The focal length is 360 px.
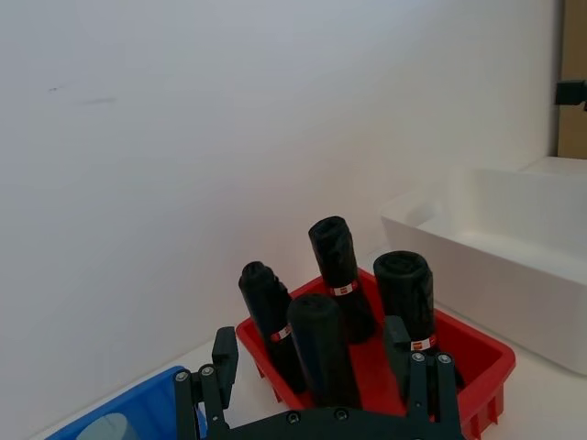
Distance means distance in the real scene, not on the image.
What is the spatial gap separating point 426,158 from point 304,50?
301 millimetres

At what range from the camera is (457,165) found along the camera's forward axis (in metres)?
0.696

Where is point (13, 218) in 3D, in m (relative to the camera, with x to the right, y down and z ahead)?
(-0.304, 0.004, 0.386)

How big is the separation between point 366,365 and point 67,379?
372 millimetres

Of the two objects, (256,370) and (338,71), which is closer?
(256,370)

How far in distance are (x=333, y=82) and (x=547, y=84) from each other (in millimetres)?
546

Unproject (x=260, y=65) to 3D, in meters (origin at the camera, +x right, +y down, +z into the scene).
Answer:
(-0.045, -0.197, 0.475)

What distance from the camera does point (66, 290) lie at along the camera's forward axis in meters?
0.427

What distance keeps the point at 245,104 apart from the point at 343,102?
0.514 feet

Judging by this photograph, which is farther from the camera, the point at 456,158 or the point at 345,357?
the point at 456,158

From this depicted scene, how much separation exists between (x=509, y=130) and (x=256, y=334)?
66.3 cm

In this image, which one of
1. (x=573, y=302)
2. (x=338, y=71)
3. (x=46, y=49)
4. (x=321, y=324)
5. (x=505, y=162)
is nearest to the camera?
(x=321, y=324)

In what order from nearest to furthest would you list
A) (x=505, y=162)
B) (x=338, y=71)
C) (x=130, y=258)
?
(x=130, y=258) < (x=338, y=71) < (x=505, y=162)

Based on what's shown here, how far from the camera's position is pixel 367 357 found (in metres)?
0.423

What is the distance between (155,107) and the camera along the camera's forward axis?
1.407 ft

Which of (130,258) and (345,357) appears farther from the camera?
(130,258)

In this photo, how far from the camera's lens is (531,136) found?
2.574ft

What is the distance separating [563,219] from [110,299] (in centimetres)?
59.4

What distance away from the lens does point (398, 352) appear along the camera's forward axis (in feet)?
0.534

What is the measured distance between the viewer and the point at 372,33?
54.2cm

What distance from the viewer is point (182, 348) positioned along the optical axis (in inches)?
20.37

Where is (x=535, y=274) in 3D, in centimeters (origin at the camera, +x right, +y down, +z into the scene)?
(21.6, 5.4, 32.3)

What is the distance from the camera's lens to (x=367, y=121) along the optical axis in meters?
0.574
